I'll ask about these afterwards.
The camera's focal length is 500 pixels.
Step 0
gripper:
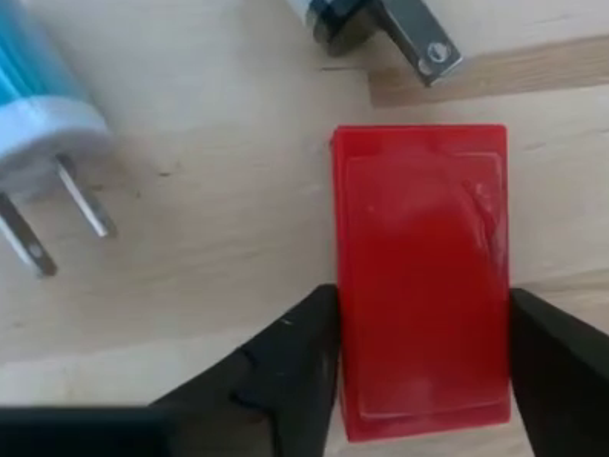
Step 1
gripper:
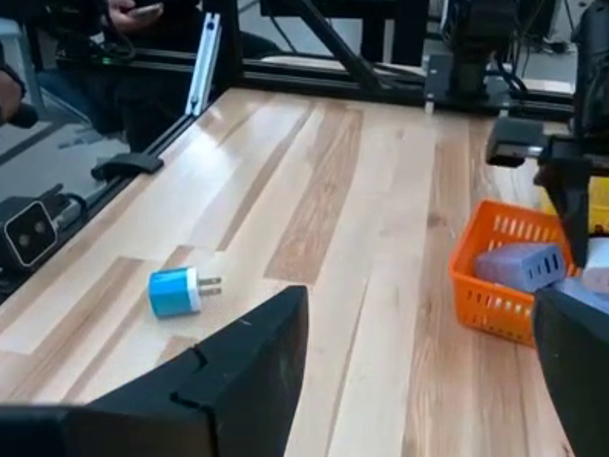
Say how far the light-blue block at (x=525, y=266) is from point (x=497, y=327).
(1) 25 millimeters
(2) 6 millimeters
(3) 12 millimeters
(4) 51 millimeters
(4) 51 millimeters
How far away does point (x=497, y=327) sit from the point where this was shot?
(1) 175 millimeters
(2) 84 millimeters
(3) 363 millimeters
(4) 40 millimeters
(3) 363 millimeters
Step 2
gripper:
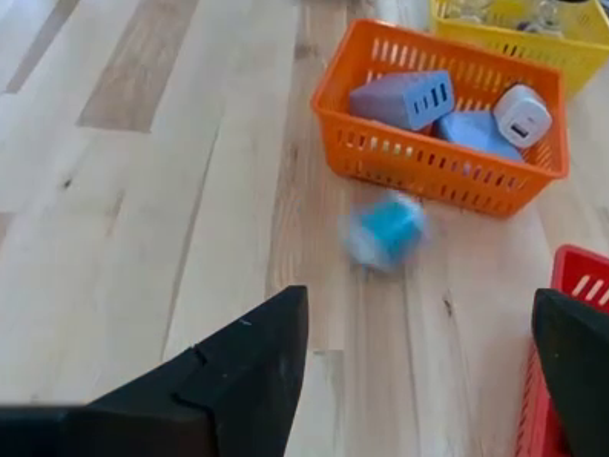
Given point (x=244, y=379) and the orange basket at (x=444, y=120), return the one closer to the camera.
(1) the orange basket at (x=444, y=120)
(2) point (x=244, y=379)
(2) point (x=244, y=379)
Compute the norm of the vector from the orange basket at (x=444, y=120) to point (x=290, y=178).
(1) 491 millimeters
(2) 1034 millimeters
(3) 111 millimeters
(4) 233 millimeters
(3) 111 millimeters
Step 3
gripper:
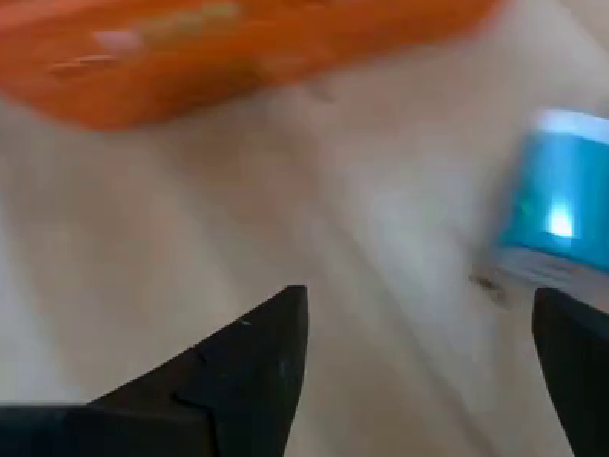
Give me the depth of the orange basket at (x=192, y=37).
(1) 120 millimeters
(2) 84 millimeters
(1) 120 millimeters
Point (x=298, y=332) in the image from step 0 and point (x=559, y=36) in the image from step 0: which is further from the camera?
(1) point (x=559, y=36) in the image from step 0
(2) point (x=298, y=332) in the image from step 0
(1) point (x=559, y=36) in the image from step 0
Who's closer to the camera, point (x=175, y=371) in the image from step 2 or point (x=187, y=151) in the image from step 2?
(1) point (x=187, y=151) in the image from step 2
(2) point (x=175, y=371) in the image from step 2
(2) point (x=175, y=371) in the image from step 2
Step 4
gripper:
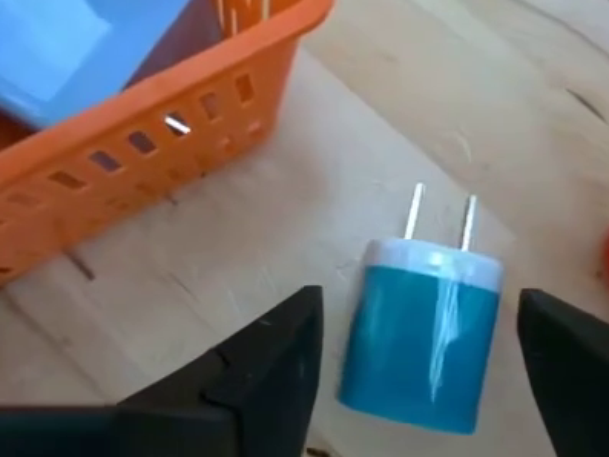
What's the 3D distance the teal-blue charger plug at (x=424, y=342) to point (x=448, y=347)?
5 millimeters
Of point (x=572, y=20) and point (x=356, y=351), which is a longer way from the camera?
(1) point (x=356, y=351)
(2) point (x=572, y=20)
(2) point (x=572, y=20)
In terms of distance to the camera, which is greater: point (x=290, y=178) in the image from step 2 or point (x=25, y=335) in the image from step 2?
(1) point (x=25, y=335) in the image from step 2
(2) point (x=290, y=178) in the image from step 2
(2) point (x=290, y=178) in the image from step 2
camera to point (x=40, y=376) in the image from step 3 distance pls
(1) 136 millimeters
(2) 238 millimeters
(1) 136 millimeters
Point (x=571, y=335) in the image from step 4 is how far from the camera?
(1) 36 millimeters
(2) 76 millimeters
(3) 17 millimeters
(2) 76 millimeters
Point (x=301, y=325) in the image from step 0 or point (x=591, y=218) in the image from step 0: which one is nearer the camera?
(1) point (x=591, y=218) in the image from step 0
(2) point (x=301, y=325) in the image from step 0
(2) point (x=301, y=325) in the image from step 0
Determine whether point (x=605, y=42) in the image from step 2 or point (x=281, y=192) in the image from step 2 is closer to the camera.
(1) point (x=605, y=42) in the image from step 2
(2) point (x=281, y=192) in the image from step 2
(2) point (x=281, y=192) in the image from step 2
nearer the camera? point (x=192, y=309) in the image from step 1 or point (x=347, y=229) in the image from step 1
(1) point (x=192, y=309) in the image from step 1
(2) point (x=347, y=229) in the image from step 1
(1) point (x=192, y=309) in the image from step 1
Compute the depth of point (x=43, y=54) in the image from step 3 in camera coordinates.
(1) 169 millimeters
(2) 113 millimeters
(2) 113 millimeters
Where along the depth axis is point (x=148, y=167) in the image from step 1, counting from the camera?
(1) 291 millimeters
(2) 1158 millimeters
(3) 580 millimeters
(3) 580 millimeters
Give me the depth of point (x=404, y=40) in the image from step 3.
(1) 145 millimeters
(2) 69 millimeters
(1) 145 millimeters
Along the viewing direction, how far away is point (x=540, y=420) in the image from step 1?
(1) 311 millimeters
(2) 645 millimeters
(1) 311 millimeters
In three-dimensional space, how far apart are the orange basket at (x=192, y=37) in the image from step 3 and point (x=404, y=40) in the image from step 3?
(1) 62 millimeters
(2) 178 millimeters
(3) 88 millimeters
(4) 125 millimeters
(1) 62 millimeters
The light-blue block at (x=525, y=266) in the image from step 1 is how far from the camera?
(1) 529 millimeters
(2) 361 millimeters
(2) 361 millimeters
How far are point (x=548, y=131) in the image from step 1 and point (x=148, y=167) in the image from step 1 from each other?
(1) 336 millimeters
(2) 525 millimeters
(2) 525 millimeters
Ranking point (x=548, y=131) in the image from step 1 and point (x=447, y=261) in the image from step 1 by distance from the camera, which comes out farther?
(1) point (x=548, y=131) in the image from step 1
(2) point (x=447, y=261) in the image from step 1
(1) point (x=548, y=131) in the image from step 1
